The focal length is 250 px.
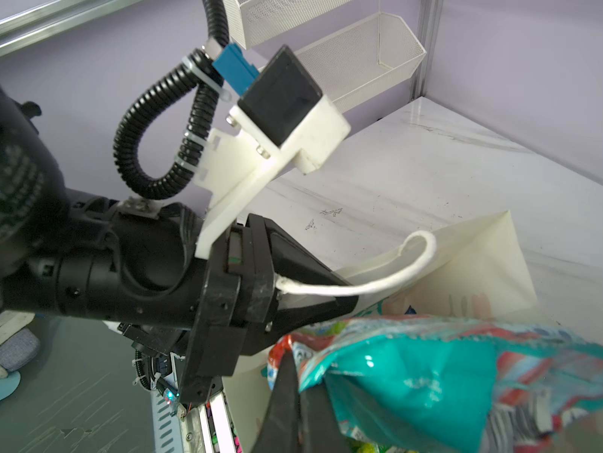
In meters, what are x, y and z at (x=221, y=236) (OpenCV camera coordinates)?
(-0.041, 0.004, 0.128)

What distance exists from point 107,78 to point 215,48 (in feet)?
1.439

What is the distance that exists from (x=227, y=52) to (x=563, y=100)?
2.148 feet

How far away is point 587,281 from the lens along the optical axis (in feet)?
1.259

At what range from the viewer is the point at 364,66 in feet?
1.885

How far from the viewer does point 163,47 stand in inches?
16.14

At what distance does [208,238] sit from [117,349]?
50.4cm

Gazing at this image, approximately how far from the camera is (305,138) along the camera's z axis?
4.39 inches

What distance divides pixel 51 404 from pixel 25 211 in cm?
58.2

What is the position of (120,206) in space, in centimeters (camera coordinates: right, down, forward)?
(-8.5, -0.9, 11.6)

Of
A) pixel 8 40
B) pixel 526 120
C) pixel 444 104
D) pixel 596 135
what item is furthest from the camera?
pixel 444 104

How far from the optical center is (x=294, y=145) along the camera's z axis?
111 mm

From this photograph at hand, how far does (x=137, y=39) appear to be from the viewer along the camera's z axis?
1.275 feet

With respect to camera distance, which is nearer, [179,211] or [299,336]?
[299,336]

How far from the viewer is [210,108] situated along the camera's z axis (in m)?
0.113

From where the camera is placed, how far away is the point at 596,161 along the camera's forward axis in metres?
0.476

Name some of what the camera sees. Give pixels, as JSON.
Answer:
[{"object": "teal packet", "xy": [428, 376]}]

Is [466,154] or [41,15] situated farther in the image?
[466,154]
